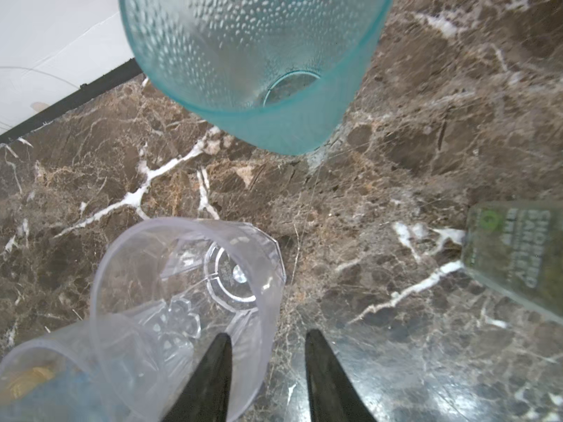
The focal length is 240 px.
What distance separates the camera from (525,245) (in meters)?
0.106

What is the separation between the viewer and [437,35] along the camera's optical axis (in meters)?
0.154

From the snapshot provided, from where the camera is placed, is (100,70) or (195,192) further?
(100,70)

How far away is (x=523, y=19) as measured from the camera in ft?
0.478

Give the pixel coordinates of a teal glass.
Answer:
(253,73)

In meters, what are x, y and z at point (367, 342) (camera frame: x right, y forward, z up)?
(0.059, 0.168, -0.085)

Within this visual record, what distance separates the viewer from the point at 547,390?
0.150 meters

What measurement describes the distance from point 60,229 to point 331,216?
254mm

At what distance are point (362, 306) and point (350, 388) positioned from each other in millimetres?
107

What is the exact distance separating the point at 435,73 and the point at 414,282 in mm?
127

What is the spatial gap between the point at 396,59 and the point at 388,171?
0.224 feet

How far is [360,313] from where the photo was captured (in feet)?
0.552

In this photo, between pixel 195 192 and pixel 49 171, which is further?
pixel 49 171

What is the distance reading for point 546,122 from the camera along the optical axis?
14.5cm

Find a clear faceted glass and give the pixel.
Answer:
[187,284]

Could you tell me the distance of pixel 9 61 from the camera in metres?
0.190

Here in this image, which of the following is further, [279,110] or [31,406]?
[31,406]

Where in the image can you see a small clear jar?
[545,263]

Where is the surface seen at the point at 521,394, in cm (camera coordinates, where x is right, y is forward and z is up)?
(14.4, 15.2, -10.4)

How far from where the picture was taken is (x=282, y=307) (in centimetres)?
17.8
